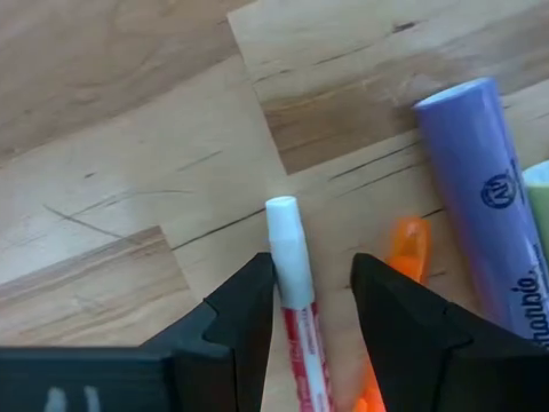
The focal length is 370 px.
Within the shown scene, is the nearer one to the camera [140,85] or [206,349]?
[206,349]

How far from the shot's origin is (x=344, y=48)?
8.7cm

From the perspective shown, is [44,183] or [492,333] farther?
[44,183]

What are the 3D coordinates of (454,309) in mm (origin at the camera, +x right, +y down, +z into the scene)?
(35, 20, 71)

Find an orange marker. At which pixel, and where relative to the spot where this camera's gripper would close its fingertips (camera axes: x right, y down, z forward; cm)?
[405, 252], offset (2.1, -0.8, -1.2)

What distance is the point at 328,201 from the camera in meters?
0.098

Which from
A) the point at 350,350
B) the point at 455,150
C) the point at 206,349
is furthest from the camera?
the point at 350,350

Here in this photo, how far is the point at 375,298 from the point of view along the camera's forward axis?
88 mm

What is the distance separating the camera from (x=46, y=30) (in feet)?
0.295

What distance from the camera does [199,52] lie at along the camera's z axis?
8.9 cm

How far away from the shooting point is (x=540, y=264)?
3.26 inches

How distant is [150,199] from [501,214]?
86 millimetres

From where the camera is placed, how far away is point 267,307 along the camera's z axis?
0.276ft

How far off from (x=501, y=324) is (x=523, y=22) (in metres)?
0.072

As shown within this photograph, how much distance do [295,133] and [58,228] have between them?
0.070 m

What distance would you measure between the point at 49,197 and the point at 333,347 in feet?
0.290

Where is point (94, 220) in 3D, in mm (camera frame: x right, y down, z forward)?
(-49, 4, 102)

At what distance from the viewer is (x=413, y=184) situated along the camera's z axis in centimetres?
9.5
